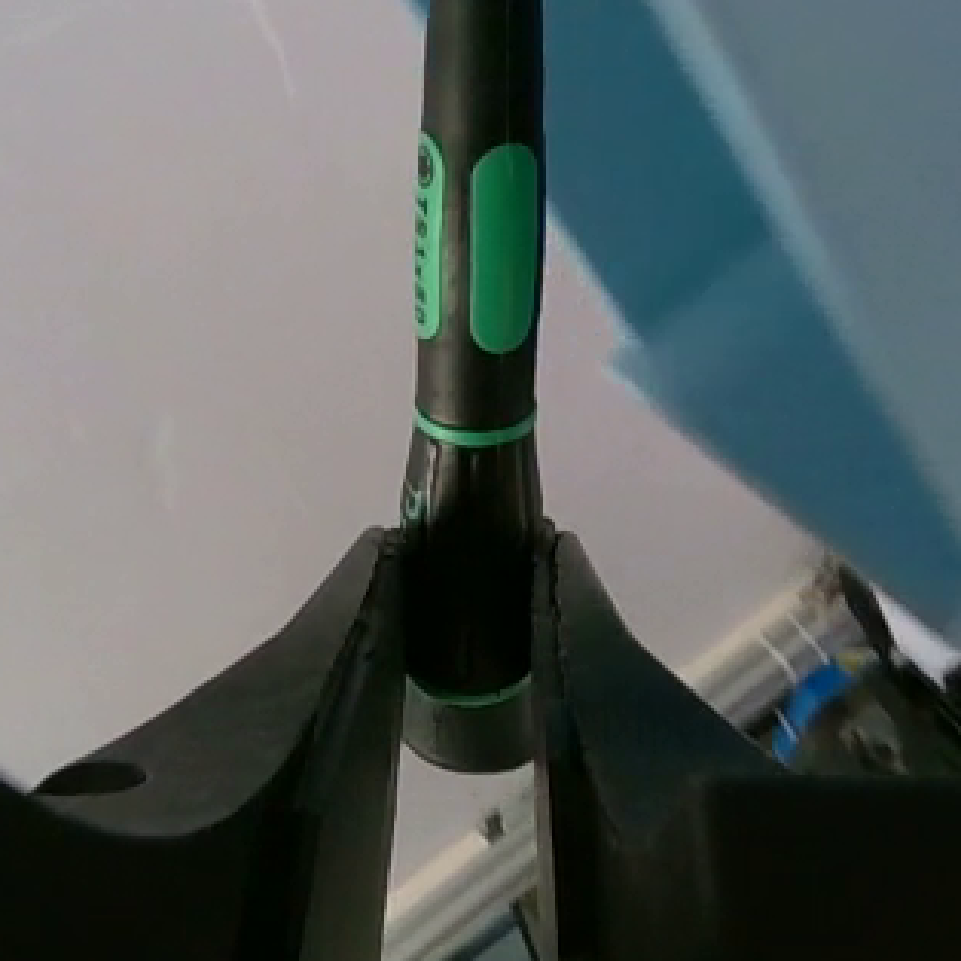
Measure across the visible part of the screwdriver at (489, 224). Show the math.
True span ≈ 1.3 cm
Edge pixels: (416, 223), (544, 225)
Apparent span = √((544 − 416)² + (225 − 223)²) = 128 px
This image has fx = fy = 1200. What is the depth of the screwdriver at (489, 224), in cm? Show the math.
Depth = focal length × true span ÷ apparent span = 1200 × 1.3 ÷ 128 = 12.2 cm
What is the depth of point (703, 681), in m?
0.91
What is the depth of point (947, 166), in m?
0.09
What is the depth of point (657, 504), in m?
0.80
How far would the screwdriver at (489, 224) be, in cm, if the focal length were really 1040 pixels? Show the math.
Depth = focal length × true span ÷ apparent span = 1040 × 1.3 ÷ 128 = 10.6 cm
